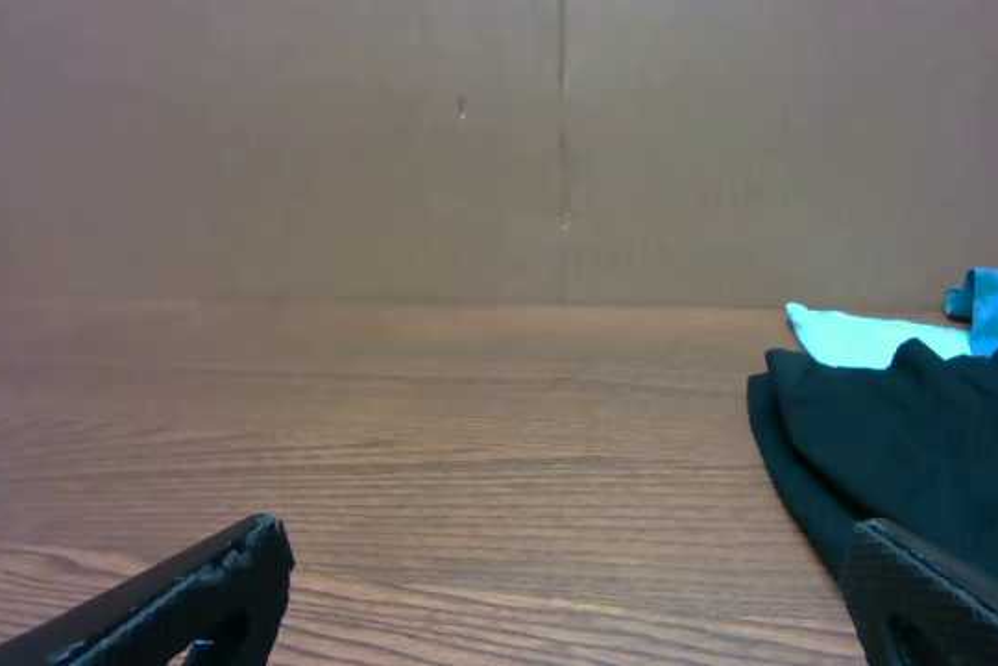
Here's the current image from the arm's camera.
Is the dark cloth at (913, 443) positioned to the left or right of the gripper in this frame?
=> Right
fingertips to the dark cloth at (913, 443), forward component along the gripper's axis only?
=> Roughly 0.231 metres
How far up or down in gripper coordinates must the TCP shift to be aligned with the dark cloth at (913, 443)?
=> 0.142 metres down
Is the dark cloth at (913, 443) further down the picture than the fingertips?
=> No
